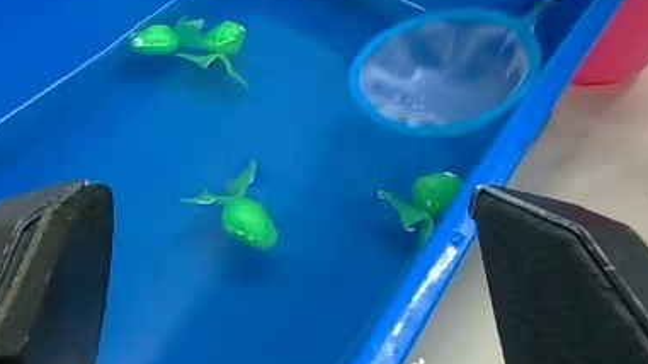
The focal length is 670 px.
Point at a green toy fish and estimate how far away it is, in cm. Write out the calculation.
Pixel: (434, 189)
Opposite edges: (400, 218), (449, 173)
Span in pixels = √((449 - 400)² + (218 - 173)²) = 67 px
Physical span ≈ 2.5 cm
Depth = focal length × physical span / span in pixels = 670 × 2.5 / 67 = 25.0 cm
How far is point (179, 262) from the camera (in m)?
0.222
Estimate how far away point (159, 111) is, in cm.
27.2
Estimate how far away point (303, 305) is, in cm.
21.5
